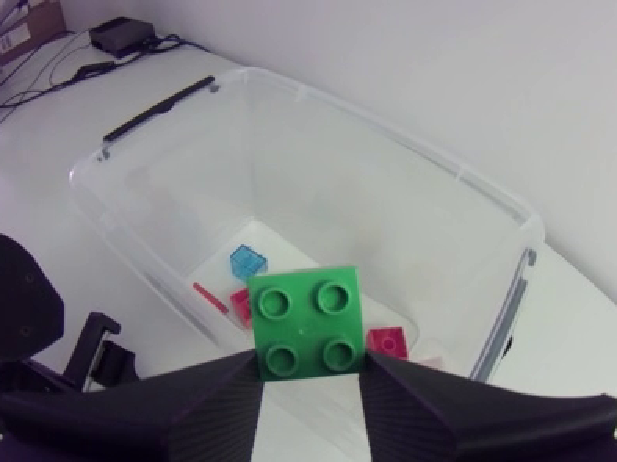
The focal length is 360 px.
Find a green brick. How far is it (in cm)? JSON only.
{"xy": [309, 320], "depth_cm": 10.2}
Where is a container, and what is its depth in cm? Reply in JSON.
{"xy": [458, 165], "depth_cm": 22.3}
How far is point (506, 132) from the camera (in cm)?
39.1
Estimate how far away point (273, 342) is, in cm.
10.1
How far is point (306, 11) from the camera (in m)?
0.466
